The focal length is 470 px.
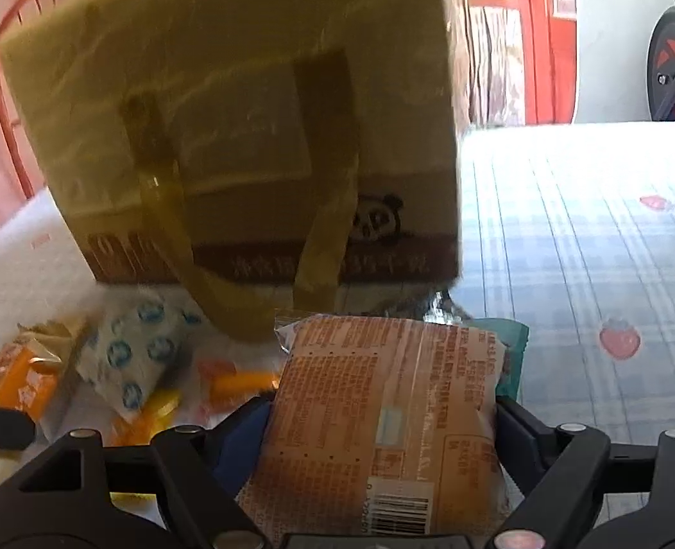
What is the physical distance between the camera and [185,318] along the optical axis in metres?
0.277

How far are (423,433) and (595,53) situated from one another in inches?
64.77

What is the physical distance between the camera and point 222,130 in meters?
0.248

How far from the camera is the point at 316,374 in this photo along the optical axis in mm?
135

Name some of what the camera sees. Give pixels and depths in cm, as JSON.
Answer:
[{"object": "wide bun pack", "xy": [382, 426], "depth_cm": 11.7}]

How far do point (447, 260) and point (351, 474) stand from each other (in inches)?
7.47

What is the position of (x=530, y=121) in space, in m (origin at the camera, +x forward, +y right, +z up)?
(0.665, 0.291, 0.236)

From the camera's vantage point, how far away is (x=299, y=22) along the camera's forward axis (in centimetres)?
20.3

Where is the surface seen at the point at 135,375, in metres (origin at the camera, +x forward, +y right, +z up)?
(0.248, -0.114, -0.056)

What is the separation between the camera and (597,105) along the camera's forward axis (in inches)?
55.30

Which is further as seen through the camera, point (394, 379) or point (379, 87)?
point (379, 87)

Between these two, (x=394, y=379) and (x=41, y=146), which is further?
(x=41, y=146)

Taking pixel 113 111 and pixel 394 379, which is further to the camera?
pixel 113 111

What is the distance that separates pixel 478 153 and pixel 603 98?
52.28 inches

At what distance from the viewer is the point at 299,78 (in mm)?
222

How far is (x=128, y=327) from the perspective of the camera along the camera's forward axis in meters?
0.261

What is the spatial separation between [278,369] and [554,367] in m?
0.144

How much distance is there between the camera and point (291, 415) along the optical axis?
0.124 m
